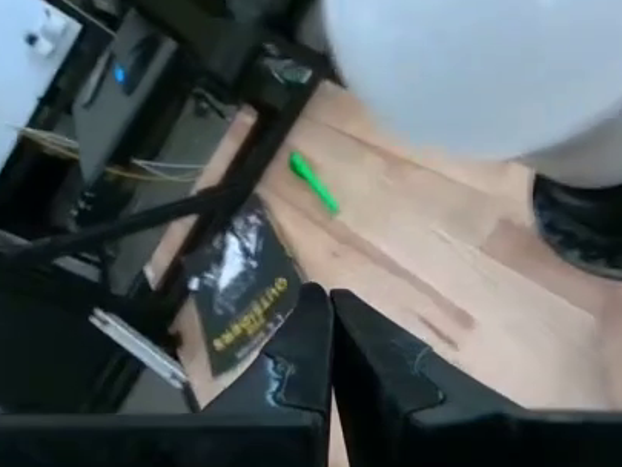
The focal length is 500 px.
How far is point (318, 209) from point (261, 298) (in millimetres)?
117

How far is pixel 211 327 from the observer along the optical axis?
0.57m

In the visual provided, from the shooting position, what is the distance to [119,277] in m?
3.08

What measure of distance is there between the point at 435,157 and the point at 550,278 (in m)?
0.16

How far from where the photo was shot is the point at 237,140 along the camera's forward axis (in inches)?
29.90

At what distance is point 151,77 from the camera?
89.4 centimetres

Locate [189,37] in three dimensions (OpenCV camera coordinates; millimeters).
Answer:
(-135, -217, 541)

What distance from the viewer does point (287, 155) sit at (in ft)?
2.15

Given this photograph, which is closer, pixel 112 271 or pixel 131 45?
pixel 131 45

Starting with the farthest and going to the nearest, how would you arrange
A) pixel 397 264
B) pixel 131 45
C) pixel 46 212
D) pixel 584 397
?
pixel 46 212 > pixel 131 45 > pixel 397 264 > pixel 584 397

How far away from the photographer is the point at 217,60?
0.58m

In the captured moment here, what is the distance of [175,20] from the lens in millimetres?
520

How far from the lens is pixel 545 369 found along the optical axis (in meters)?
0.32

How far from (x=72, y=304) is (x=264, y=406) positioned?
644 mm

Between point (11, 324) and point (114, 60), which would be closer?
point (114, 60)

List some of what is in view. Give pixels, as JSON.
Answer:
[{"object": "bulb", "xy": [506, 39]}]

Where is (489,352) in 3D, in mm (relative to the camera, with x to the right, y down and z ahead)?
(123, 83, 353)

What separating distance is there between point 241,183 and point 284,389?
627 millimetres
